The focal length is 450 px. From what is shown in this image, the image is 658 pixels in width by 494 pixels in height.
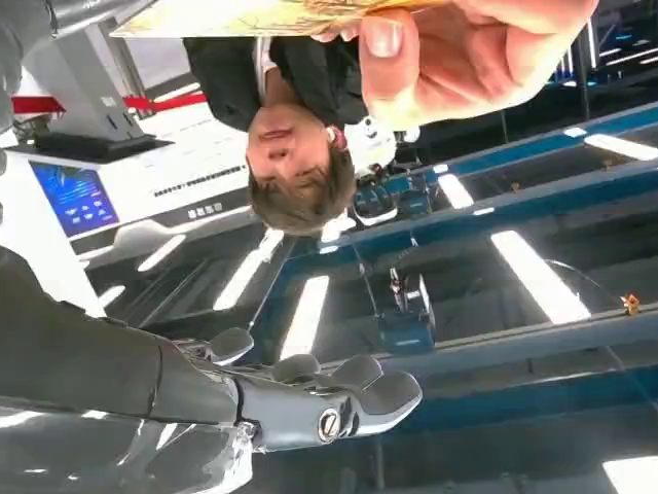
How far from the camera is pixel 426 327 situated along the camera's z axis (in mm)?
2197

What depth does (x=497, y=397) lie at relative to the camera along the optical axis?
2.122 m

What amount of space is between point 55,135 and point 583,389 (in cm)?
229.5

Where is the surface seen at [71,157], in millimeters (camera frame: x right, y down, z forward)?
(-666, -230, 1110)

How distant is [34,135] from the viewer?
120.0cm

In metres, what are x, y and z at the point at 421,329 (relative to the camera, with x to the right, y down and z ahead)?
(0.446, 0.405, 2.202)

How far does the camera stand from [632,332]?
220.5 cm

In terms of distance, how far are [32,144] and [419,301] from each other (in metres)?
1.700

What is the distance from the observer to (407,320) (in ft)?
7.255

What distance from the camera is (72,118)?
3.897 ft

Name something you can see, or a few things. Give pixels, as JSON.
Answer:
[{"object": "card", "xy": [258, 15]}]

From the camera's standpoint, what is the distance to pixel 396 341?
7.307 feet

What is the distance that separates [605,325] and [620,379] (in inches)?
11.53

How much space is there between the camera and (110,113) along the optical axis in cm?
122.7
